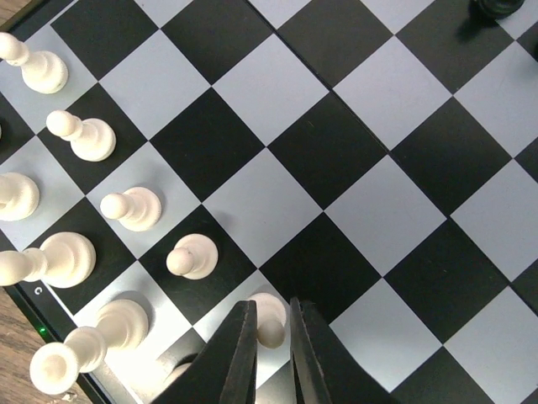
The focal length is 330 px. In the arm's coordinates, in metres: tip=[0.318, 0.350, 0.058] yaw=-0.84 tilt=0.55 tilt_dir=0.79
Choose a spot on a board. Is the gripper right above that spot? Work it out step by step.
Board: at (348, 142)
Going straight down, the gripper lands at: (273, 312)
Error right in the picture ≈ 0.026 m
Error up in the picture ≈ 0.059 m
Picture right, in the arm's axes = (cos(yaw), sin(yaw)) = (cos(-0.84), sin(-0.84)) = (0.667, -0.745)
Picture up, in the arm's axes = (-sin(yaw), cos(yaw)) = (0.745, 0.667)
Move = error right × picture right + error up × picture up = 0.026 × (0.667, -0.745) + 0.059 × (0.745, 0.667) = (0.061, 0.020) m
New position = tip + move = (0.318, 0.350) + (0.061, 0.020) = (0.379, 0.370) m
Length of the move = √(0.061² + 0.020²) = 0.064 m
Lined up (within 0.02 m)? 0.064 ≥ 0.02, so no
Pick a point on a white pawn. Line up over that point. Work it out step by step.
White pawn: at (92, 138)
Going straight down, the gripper lands at: (273, 312)
Error right in the picture ≈ -0.065 m
Error up in the picture ≈ 0.058 m
Picture right, in the arm's axes = (cos(yaw), sin(yaw)) = (cos(-0.84), sin(-0.84)) = (0.667, -0.745)
Picture up, in the arm's axes = (-sin(yaw), cos(yaw)) = (0.745, 0.667)
Move = error right × picture right + error up × picture up = -0.065 × (0.667, -0.745) + 0.058 × (0.745, 0.667) = (0.000, 0.087) m
New position = tip + move = (0.318, 0.350) + (0.000, 0.087) = (0.318, 0.437) m
Length of the move = √(0.000² + 0.087²) = 0.087 m
Lined up before the move (within 0.02 m)? 0.087 ≥ 0.02, so no
